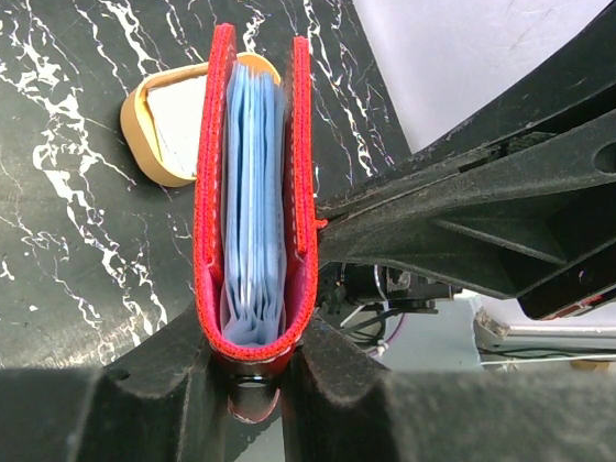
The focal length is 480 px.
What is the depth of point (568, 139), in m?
0.118
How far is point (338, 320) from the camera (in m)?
0.579
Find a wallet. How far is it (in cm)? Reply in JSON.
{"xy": [254, 235], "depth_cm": 8.7}
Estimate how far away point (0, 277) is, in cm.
36.0
